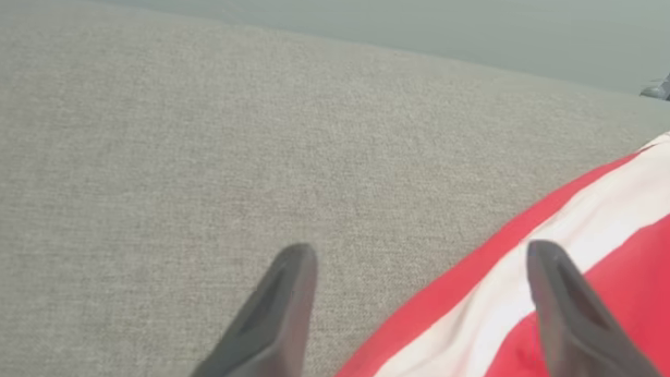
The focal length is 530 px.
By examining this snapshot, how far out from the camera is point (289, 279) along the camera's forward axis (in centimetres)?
9.4

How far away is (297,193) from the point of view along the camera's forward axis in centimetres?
21.0

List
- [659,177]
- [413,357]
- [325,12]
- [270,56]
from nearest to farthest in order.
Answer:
1. [413,357]
2. [659,177]
3. [270,56]
4. [325,12]

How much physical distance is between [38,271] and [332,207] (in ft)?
0.307

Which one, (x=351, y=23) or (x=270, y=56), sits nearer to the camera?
(x=270, y=56)

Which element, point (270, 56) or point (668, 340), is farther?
point (270, 56)

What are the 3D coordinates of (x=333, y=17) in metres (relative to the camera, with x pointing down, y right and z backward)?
(-0.191, 0.000, -0.624)

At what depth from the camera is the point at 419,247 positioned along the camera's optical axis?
199mm

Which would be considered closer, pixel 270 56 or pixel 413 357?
pixel 413 357

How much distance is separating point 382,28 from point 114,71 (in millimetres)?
430

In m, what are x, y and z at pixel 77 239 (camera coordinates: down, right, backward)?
(0.016, -0.077, -0.178)

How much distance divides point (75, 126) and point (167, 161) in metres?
0.037

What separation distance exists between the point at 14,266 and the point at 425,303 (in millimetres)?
119

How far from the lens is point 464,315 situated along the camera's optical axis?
5.94 inches

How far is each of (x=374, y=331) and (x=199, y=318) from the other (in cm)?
5.1

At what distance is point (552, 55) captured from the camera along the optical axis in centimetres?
66.8

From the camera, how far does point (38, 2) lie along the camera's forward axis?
291 mm

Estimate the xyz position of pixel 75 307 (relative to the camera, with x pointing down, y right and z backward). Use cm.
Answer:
(3.3, -7.1, -16.0)

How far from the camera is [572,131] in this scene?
29.6 centimetres

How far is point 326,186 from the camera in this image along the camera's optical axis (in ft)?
0.706

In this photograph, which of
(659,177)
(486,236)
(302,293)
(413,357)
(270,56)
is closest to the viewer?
(302,293)

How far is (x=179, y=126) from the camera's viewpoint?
229 millimetres

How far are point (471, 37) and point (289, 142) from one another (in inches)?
18.83
